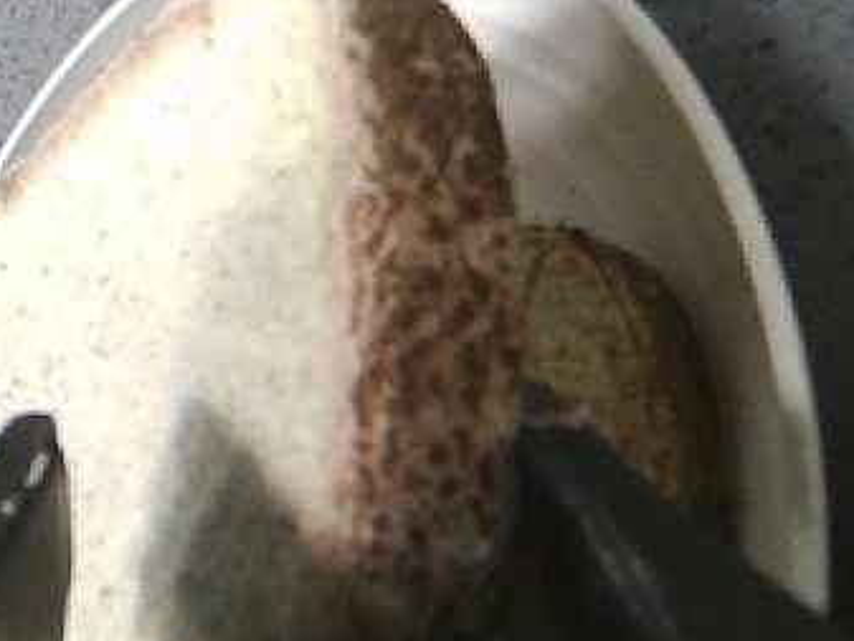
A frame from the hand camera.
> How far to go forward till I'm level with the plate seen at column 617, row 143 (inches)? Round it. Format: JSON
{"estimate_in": 2}
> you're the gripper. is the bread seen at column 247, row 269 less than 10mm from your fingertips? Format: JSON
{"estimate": false}
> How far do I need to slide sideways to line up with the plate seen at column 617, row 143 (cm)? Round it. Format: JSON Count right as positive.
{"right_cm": 4}
